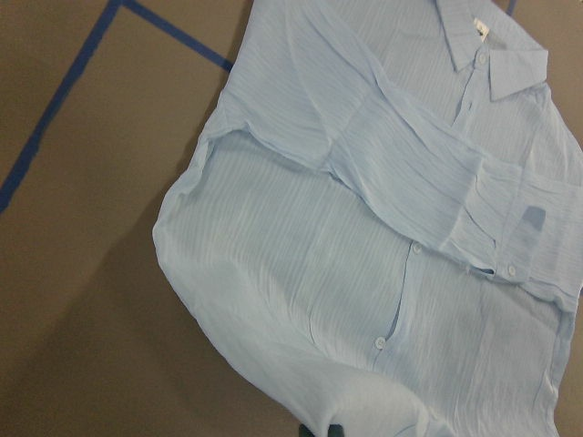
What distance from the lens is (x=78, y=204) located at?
338 mm

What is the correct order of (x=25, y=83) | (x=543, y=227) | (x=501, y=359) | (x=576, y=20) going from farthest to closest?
(x=576, y=20) > (x=543, y=227) > (x=501, y=359) > (x=25, y=83)

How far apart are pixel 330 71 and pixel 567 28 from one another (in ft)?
1.457

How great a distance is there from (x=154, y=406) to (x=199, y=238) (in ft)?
0.472

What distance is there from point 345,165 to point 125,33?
236mm

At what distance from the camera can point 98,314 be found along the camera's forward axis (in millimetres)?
339

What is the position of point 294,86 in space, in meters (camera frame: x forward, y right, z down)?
(0.427, 0.003, -0.135)

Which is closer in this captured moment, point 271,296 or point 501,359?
point 271,296

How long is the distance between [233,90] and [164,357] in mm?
247

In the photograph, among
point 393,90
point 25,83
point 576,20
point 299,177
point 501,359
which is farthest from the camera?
point 576,20

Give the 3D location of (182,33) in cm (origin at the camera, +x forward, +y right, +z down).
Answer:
(38.7, -10.0, -17.2)

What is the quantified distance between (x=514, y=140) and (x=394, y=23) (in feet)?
0.740

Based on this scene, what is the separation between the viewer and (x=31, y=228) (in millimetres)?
323

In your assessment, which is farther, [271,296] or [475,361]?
[475,361]

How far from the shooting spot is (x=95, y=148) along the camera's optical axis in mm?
347

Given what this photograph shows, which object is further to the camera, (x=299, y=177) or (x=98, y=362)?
(x=299, y=177)

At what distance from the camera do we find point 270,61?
1.377ft

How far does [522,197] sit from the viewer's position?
56.0 centimetres

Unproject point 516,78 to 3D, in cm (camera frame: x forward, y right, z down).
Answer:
(57.1, 30.3, -19.2)

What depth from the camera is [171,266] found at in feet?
1.118

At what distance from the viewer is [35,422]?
315 mm

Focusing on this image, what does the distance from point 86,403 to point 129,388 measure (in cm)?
3.3

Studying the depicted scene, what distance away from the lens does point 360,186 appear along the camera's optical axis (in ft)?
1.443
